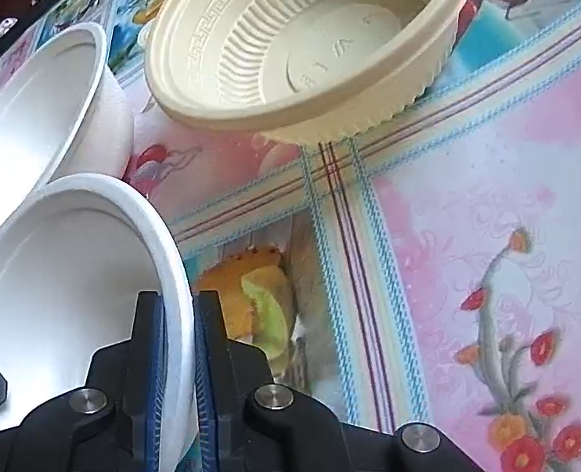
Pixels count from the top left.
Check whether the distance from the camera to the spot at column 323, row 268 is below 9.9 inches.
yes
Does the spot at column 110, row 150 appear deeper in the image than the spot at column 45, row 218?
yes
Depth reading at the spot at column 84, row 336 in inches?
6.9
Tell me the distance from the viewpoint to the spot at column 470, row 138. (in inches)
6.0
How far do you reckon the spot at column 323, row 268 is from the spot at column 470, row 138 in inches?
2.6
If I drew a straight line from the spot at column 84, row 336 to the spot at column 21, row 240, how long would it be in inches?
1.8
I need to know if the spot at column 21, row 240 is closer than 3 inches to the camera.
no
What's the camera depth reading for the spot at column 413, row 177 in inches?
6.2
